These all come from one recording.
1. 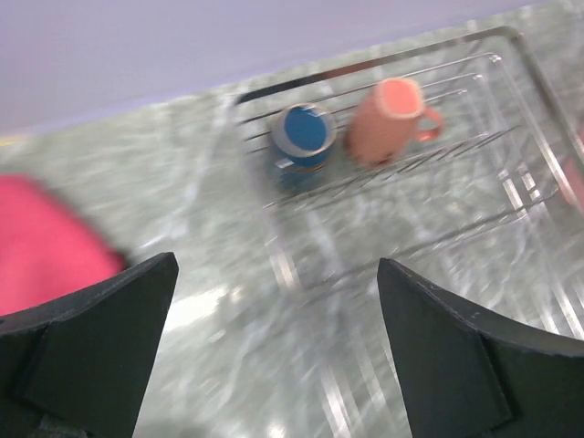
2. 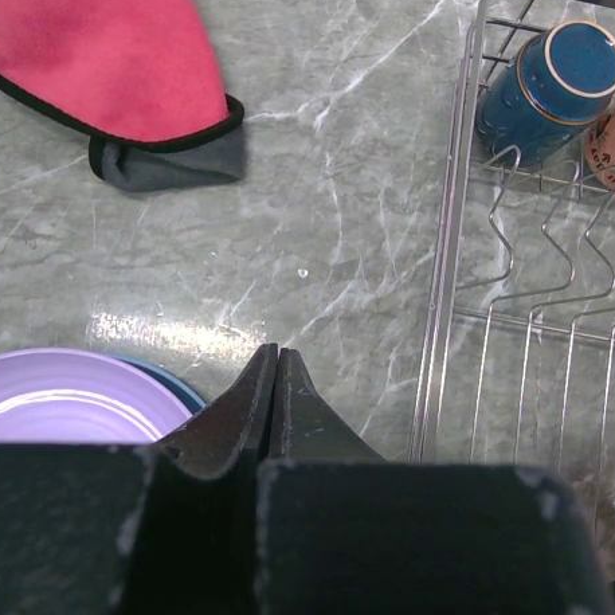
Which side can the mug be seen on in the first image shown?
right

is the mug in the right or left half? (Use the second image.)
right

